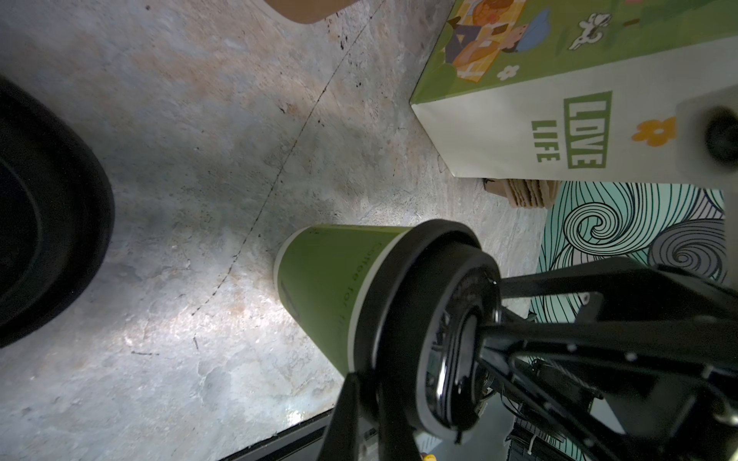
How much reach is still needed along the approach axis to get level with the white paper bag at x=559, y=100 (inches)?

5.0 inches

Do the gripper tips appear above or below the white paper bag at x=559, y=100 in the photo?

below

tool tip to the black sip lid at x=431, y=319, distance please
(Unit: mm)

36 millimeters

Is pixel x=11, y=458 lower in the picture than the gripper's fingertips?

yes

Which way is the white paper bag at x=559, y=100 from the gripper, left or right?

right

